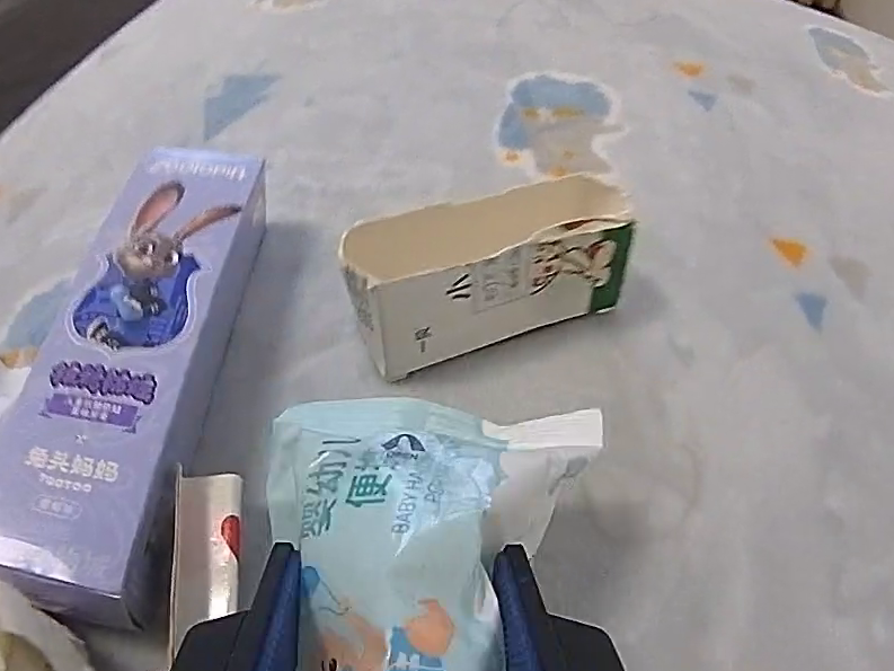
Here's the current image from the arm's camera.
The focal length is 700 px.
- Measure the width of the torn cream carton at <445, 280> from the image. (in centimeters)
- 4.2cm
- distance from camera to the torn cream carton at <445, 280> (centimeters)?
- 18.2cm
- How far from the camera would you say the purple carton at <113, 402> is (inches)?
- 6.5in
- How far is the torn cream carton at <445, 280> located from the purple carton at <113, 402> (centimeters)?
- 9.2cm
